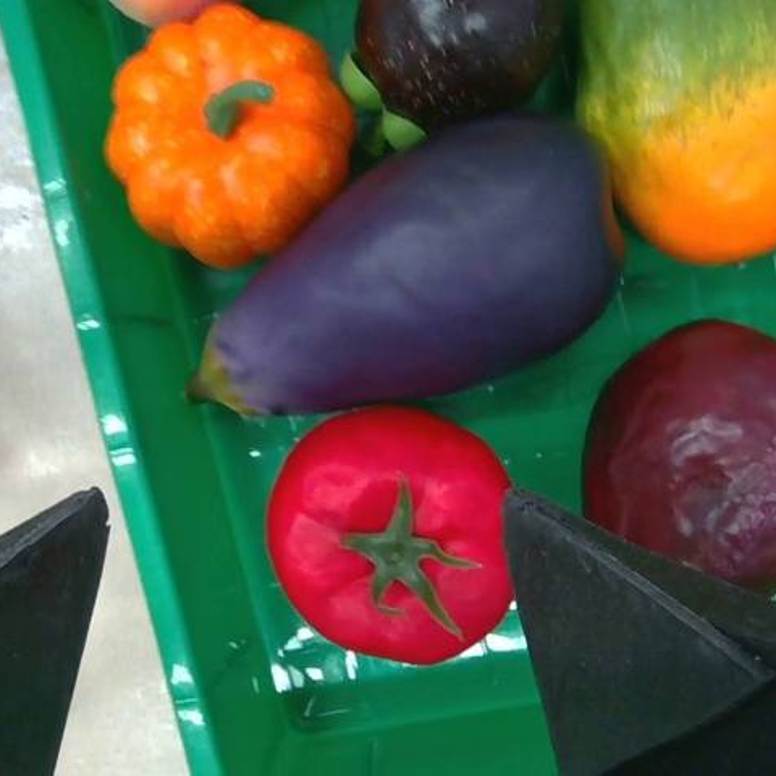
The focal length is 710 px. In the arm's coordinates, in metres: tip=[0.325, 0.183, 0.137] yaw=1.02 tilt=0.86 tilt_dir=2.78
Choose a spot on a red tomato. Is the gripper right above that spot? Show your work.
Red tomato: at (393, 484)
Where the gripper would land: (349, 491)
Offset right in the image: about 0.013 m
Offset up in the image: about 0.002 m
Image right, in the arm's axes = (cos(yaw), sin(yaw)) = (cos(1.02), sin(1.02)) = (0.523, 0.852)
Image up, in the arm's axes = (-sin(yaw), cos(yaw)) = (-0.852, 0.523)
Move = offset right * image right + offset up * image up = 0.013 * (0.523, 0.852) + 0.002 * (-0.852, 0.523) = (0.005, 0.012) m
Target = tip + move = (0.325, 0.183) + (0.005, 0.012) = (0.330, 0.195) m
Distance to move = sqrt(0.005^2 + 0.012^2) = 0.013 m
Lined up (within 0.02 m)? 0.013 < 0.02, so yes
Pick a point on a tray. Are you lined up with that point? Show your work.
Tray: at (293, 707)
Where the gripper would land: (349, 491)
Offset right in the image: about -0.032 m
Offset up in the image: about -0.093 m
Image right, in the arm's axes = (cos(yaw), sin(yaw)) = (cos(1.02), sin(1.02)) = (0.523, 0.852)
Image up, in the arm's axes = (-sin(yaw), cos(yaw)) = (-0.852, 0.523)
Move = offset right * image right + offset up * image up = -0.032 * (0.523, 0.852) + (-0.093) * (-0.852, 0.523) = (0.062, -0.076) m
Target = tip + move = (0.325, 0.183) + (0.062, -0.076) = (0.387, 0.107) m
Distance to move = sqrt(0.062^2 + (-0.076)^2) = 0.098 m
Lined up (within 0.02 m)? 0.098 >= 0.02, so no
